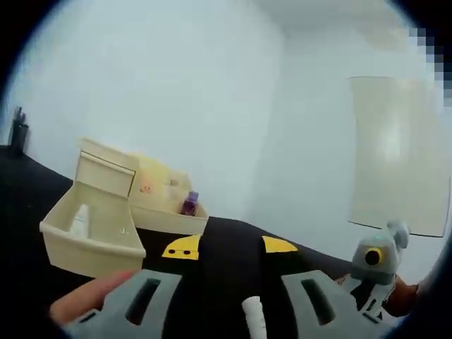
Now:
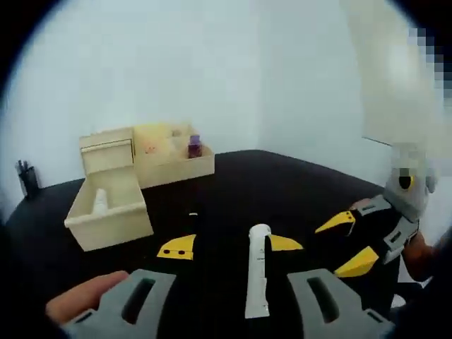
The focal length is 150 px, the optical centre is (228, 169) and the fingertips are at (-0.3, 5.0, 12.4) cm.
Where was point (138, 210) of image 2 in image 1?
[124, 255]
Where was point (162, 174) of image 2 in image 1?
[152, 220]
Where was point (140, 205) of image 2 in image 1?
[132, 252]
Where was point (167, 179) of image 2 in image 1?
[154, 227]
